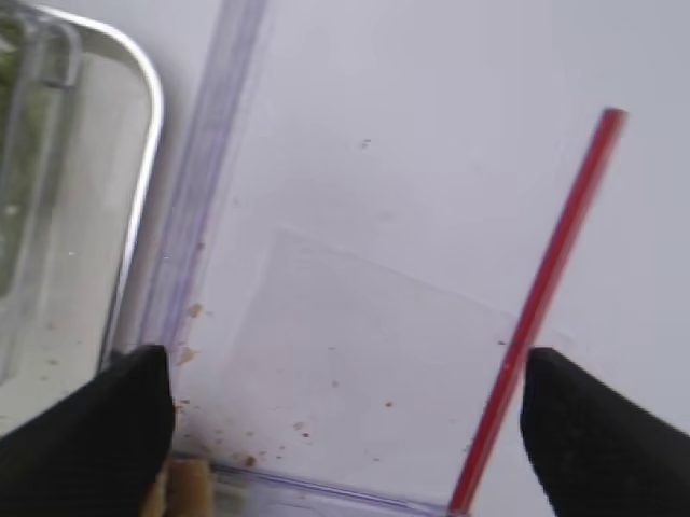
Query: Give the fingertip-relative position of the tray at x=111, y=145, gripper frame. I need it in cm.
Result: Left by 10.0 cm, up by 2.9 cm, forward by 12.8 cm
